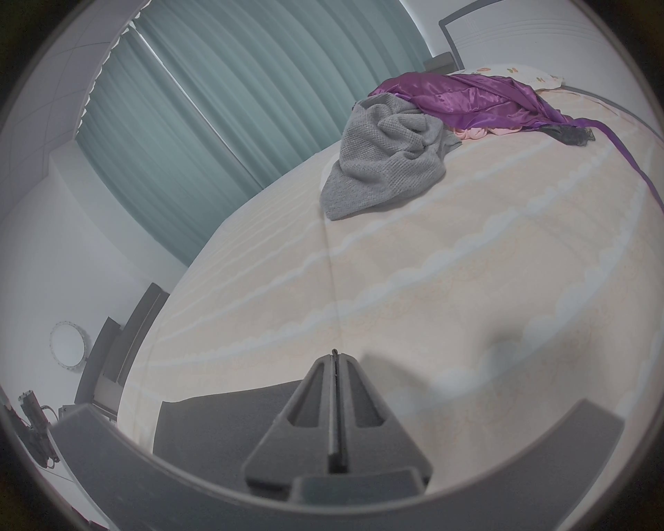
What's farther from the viewpoint: the surface at (456,209) or the surface at (441,373)?
The surface at (456,209)
Depth estimate for the surface at (477,286), please. Roughly is fine.
93 millimetres
Which is further off, the surface at (415,390) or the surface at (320,219)?
The surface at (320,219)
Need depth of the surface at (356,161) from the camera. Roughly is fine.
199 millimetres
How far away from the viewer does the surface at (326,268) sit? Roughly is fine.
184 millimetres
how far away is the surface at (415,390) from the surface at (456,209)
Roughly is fine.
149 millimetres
